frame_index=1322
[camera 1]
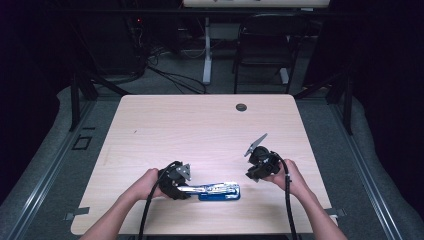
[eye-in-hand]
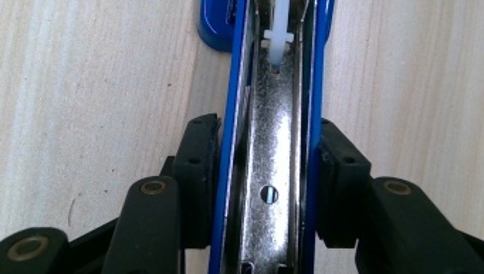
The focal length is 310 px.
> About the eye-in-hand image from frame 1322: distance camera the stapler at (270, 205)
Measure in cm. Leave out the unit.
7.3
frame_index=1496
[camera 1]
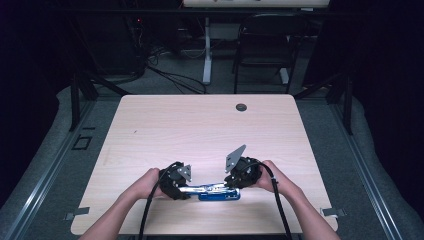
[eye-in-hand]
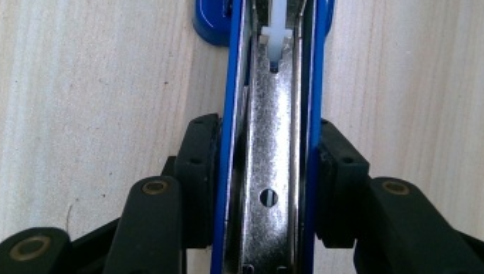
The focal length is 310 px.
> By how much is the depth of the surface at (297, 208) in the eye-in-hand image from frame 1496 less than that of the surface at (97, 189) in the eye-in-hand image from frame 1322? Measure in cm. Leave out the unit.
3.8
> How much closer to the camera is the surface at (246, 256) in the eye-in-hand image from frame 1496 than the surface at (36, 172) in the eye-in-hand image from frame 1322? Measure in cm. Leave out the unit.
3.8
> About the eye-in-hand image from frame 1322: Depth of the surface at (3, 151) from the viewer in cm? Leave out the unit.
10.7
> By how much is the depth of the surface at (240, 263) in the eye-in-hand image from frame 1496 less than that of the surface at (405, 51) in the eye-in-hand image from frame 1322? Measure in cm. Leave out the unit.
5.8
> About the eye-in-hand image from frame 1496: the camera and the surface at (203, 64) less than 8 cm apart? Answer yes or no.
No.
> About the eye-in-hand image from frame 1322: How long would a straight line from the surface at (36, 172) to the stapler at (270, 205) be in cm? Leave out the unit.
8.8
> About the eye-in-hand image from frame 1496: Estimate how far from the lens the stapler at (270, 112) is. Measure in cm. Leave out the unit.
7.4
